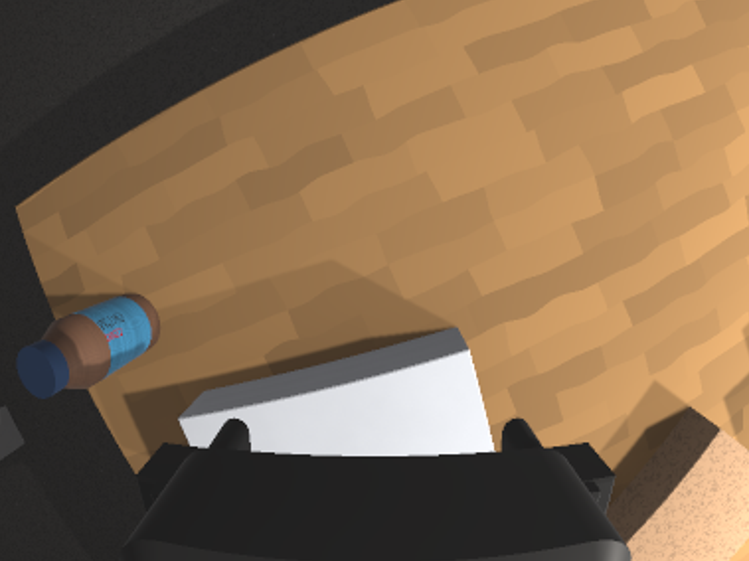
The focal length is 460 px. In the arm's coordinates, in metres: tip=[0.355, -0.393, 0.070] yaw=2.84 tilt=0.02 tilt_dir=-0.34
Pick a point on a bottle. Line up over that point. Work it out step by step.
Bottle: at (89, 344)
Going straight down, the gripper lands at: (381, 319)
Error right in the picture ≈ -0.164 m
Error up in the picture ≈ 0.000 m
Picture right, in the arm's axes = (cos(yaw), sin(yaw)) = (cos(2.84), sin(2.84)) = (-0.955, 0.297)
Picture up, in the arm's axes = (-sin(yaw), cos(yaw)) = (-0.297, -0.955)
Move = error right × picture right + error up × picture up = -0.164 × (-0.955, 0.297) + 0.000 × (-0.297, -0.955) = (0.157, -0.049) m
Target = tip + move = (0.355, -0.393) + (0.157, -0.049) = (0.512, -0.442) m
Length of the move = √(0.157² + (-0.049)²) = 0.164 m
Lined up before moving (within 0.02 m)? 0.164 ≥ 0.02, so no
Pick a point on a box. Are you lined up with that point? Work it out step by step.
Box: at (358, 405)
Going straight down, the gripper lands at: (381, 319)
Error right in the picture ≈ -0.013 m
Error up in the picture ≈ -0.040 m
Picture right, in the arm's axes = (cos(yaw), sin(yaw)) = (cos(2.84), sin(2.84)) = (-0.955, 0.297)
Picture up, in the arm's axes = (-sin(yaw), cos(yaw)) = (-0.297, -0.955)
Move = error right × picture right + error up × picture up = -0.013 × (-0.955, 0.297) + (-0.040) × (-0.297, -0.955) = (0.024, 0.034) m
Target = tip + move = (0.355, -0.393) + (0.024, 0.034) = (0.379, -0.359) m
Length of the move = √(0.024² + 0.034²) = 0.042 m
Lined up (within 0.02 m)? 0.042 ≥ 0.02, so no
